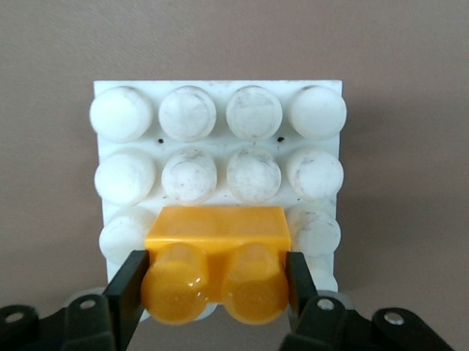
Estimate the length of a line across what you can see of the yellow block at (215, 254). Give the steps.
Actual size ~ 4.2 cm
Edges: (215, 207), (215, 301)
Size in the image = 301 - 207 = 94 px
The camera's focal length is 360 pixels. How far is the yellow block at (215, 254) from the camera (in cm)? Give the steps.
Distance = focal length * actual size / size in the image = 360 * 4.2 / 94 = 16.1 cm
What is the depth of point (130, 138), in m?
0.165
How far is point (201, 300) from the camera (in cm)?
13.5
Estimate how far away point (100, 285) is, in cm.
20.8
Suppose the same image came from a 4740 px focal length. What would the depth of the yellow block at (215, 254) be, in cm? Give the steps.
Distance = focal length * actual size / size in the image = 4740 * 4.2 / 94 = 211.8 cm
